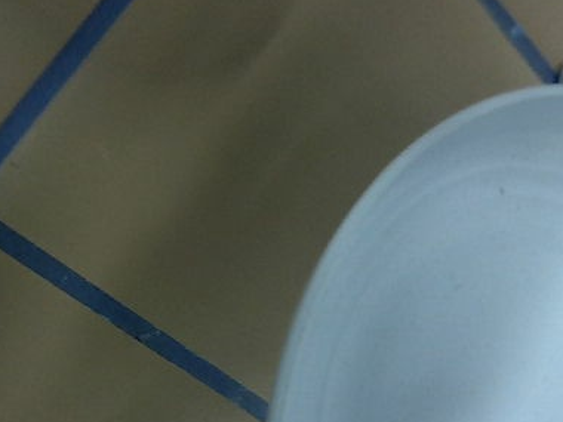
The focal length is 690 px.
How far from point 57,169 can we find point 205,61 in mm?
81

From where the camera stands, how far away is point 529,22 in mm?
382

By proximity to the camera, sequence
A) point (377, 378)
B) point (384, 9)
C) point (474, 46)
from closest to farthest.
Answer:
1. point (377, 378)
2. point (384, 9)
3. point (474, 46)

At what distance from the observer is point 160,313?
31.4 centimetres

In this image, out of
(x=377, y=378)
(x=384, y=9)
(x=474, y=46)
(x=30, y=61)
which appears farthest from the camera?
(x=474, y=46)

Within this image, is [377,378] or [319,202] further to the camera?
[319,202]

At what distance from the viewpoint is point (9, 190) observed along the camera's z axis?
276 millimetres

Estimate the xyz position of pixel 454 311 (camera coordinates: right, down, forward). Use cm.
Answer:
(5.3, 3.2, 21.9)

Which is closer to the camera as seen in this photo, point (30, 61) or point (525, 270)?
point (525, 270)

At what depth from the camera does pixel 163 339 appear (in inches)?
12.47

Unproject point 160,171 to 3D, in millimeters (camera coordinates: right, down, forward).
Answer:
(-54, -18, 304)

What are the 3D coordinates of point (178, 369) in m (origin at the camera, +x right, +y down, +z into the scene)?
(-0.049, 0.076, 0.322)

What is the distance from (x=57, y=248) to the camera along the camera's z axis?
288 millimetres

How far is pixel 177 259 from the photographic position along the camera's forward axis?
1.030ft

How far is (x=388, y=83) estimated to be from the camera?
0.349 m

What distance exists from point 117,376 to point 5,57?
149 millimetres

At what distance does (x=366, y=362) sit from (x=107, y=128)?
0.500 feet

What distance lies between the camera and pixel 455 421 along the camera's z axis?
21.7 centimetres

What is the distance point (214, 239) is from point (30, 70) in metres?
0.110

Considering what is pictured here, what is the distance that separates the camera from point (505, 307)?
22.4 cm

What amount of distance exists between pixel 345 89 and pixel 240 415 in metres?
0.169

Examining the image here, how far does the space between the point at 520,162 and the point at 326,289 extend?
0.246 ft
